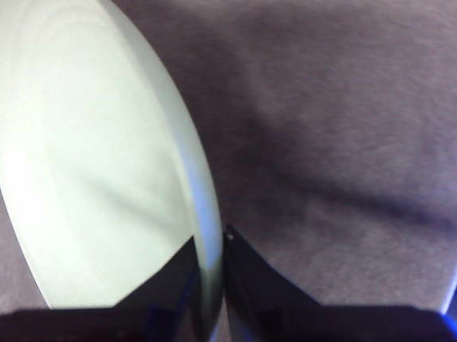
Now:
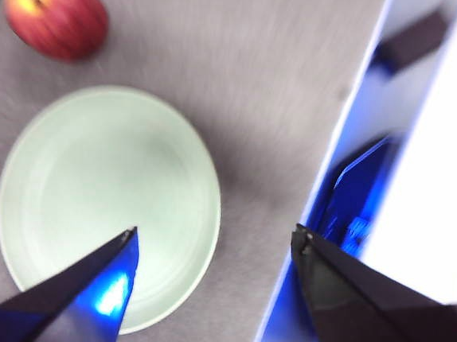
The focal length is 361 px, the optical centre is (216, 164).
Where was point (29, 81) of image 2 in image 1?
hidden
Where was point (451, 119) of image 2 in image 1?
out of view
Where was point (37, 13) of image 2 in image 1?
out of view
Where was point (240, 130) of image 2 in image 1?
[346, 13]
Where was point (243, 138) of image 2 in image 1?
[352, 27]
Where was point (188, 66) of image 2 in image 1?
out of view
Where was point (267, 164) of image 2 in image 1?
[409, 66]
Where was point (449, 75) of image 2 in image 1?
out of view
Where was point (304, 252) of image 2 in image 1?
on the gripper
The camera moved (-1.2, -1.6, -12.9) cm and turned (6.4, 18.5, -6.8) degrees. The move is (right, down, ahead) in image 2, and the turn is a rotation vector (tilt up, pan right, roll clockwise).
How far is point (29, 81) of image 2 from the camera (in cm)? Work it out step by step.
Same point in image 1: hidden, so can't triangulate
Depth by eye: about 36.2 cm
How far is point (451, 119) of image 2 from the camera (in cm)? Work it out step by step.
Same point in image 1: out of view, so can't triangulate
Depth by eye: about 28.7 cm
